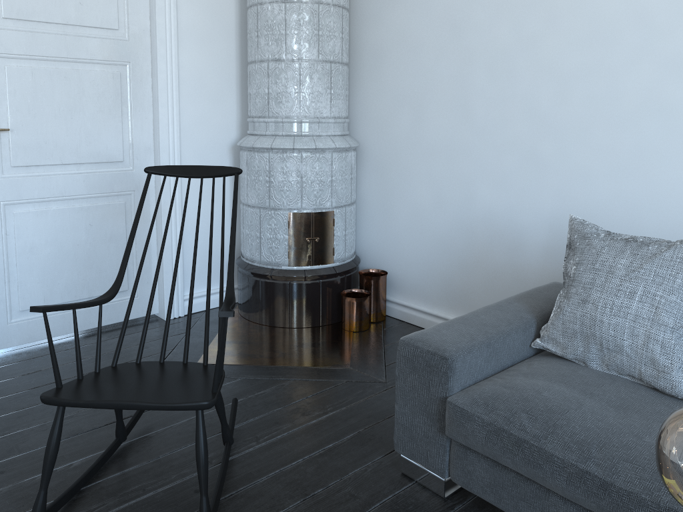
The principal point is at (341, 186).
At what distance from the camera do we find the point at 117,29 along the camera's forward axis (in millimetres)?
3192

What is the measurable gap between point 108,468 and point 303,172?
1.73m

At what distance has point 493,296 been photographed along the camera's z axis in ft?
9.89

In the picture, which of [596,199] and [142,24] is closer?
[596,199]

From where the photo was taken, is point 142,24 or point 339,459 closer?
point 339,459

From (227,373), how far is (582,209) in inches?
70.7

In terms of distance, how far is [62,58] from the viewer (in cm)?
302

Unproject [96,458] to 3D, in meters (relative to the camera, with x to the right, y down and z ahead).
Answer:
(-0.86, 0.96, 2.07)

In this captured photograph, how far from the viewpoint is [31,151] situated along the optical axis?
2.96 m

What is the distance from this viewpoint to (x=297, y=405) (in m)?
2.46

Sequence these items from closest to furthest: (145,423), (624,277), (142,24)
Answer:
(624,277) < (145,423) < (142,24)

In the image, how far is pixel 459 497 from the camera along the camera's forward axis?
188 centimetres

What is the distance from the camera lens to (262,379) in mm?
2697

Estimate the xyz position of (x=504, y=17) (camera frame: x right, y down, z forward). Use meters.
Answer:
(0.79, -0.82, 2.85)

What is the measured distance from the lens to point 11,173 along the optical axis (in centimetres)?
291

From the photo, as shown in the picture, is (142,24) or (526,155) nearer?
(526,155)

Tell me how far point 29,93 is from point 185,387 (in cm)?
189

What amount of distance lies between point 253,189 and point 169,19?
1063 millimetres

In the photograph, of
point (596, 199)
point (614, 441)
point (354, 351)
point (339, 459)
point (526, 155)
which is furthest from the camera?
point (354, 351)

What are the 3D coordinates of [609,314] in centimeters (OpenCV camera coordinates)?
(85, 41, 186)

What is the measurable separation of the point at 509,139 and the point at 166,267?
2047 mm

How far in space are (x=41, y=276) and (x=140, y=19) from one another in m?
1.48

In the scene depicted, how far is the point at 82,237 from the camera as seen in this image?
3167 mm
